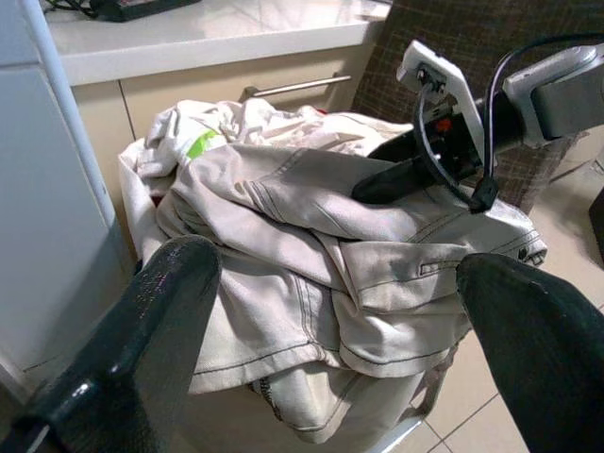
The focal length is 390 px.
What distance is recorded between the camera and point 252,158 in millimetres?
329

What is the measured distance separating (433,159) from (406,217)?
0.174ft

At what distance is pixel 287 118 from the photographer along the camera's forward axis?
527mm

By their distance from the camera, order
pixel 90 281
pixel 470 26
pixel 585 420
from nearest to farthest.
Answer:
pixel 585 420
pixel 90 281
pixel 470 26

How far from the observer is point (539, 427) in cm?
7.2

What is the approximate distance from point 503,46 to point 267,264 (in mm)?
464

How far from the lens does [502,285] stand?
0.084m

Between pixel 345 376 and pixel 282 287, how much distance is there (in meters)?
0.091

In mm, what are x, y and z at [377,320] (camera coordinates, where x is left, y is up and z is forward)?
(-51, -69, 279)

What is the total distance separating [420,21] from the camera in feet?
1.924

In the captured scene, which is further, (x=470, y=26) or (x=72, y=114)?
(x=470, y=26)

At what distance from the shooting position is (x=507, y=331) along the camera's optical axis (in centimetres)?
8.1

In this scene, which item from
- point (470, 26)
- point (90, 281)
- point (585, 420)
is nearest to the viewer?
point (585, 420)

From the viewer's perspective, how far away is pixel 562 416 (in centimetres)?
6.5

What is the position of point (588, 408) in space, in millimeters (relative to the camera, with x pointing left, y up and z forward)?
(-45, -29, 61)

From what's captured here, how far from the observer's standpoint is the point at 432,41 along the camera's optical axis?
1.898 ft

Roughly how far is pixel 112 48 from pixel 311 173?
331 millimetres

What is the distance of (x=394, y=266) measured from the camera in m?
0.285

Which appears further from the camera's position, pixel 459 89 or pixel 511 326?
pixel 459 89

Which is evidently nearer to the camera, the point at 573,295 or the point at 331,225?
the point at 573,295

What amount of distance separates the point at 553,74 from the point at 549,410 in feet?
0.886

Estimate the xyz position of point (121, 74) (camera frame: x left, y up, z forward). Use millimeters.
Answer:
(238, 195, 490)

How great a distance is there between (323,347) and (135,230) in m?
0.192
